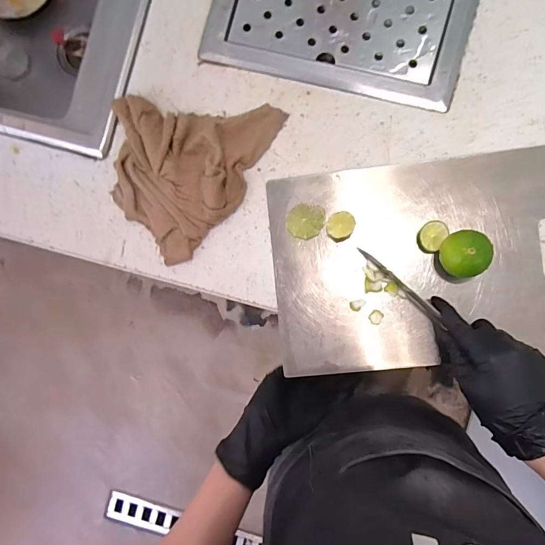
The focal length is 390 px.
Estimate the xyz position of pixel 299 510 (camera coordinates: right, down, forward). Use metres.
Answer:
(0.026, 0.216, 0.334)

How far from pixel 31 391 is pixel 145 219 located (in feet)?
3.786

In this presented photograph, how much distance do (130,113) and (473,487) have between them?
52.7cm

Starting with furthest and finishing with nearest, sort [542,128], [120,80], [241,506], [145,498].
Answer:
1. [145,498]
2. [120,80]
3. [542,128]
4. [241,506]

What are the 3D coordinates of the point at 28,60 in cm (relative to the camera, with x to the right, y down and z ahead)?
(-48.1, -41.4, 85.6)

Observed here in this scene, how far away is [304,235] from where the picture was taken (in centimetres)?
44.8

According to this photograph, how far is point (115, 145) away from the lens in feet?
1.632

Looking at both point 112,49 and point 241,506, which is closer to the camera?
point 241,506

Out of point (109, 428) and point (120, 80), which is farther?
point (109, 428)

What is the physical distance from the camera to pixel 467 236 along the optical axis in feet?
1.270

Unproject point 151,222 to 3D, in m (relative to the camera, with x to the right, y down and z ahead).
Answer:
(-0.138, -0.054, 0.473)

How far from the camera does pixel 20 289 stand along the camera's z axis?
1.342 metres

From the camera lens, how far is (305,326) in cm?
44.3

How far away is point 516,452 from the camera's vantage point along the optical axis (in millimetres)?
325

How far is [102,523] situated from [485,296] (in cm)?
135.3

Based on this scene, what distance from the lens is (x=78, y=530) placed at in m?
1.220

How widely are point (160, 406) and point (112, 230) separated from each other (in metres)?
0.919

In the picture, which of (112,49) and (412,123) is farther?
(112,49)

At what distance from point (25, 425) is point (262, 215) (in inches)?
51.13

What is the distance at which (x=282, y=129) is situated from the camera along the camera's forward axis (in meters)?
0.472

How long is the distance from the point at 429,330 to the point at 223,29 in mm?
423

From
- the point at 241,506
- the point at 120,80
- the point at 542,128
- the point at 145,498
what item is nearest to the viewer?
the point at 241,506

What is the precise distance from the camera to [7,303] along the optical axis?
52.58 inches
